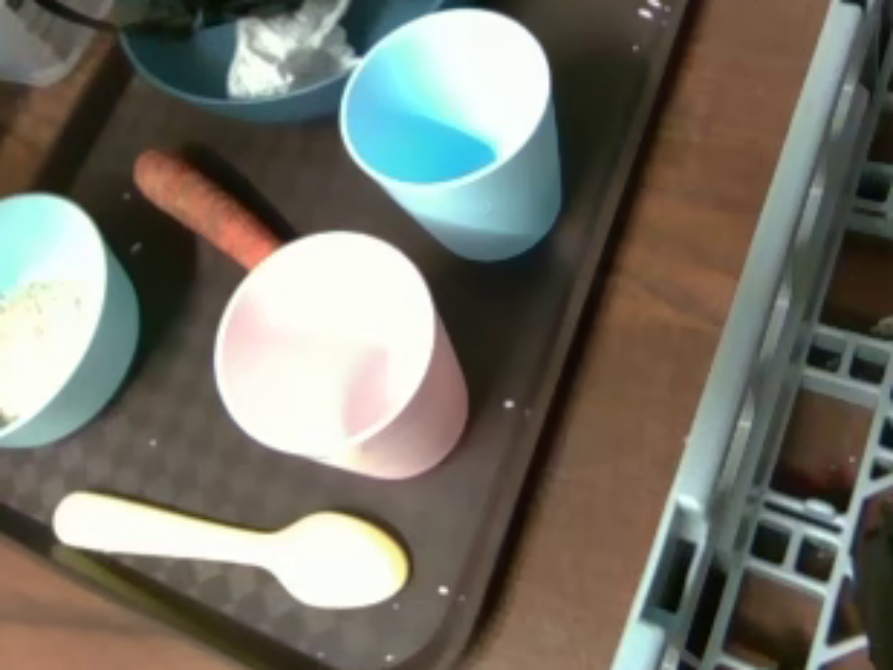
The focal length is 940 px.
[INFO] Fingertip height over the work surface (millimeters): 254
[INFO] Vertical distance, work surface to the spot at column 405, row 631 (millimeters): 0
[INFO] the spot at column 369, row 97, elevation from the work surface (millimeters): 79
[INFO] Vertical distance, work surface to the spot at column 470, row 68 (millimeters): 70
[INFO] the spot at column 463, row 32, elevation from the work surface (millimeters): 84
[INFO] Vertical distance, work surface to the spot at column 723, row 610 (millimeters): 16
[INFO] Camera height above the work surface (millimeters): 348
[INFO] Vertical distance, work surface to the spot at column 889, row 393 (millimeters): 17
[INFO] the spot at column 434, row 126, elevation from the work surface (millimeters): 50
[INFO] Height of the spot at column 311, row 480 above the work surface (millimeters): 0
